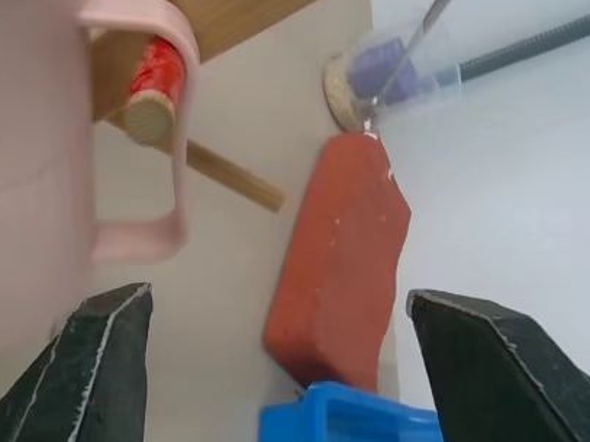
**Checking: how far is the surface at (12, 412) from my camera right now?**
About 6.0 cm

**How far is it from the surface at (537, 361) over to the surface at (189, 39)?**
About 11.1 cm

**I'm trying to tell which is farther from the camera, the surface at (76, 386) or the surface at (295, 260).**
The surface at (295, 260)

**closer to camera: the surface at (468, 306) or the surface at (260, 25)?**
The surface at (468, 306)

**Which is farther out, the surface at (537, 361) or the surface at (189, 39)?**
The surface at (189, 39)

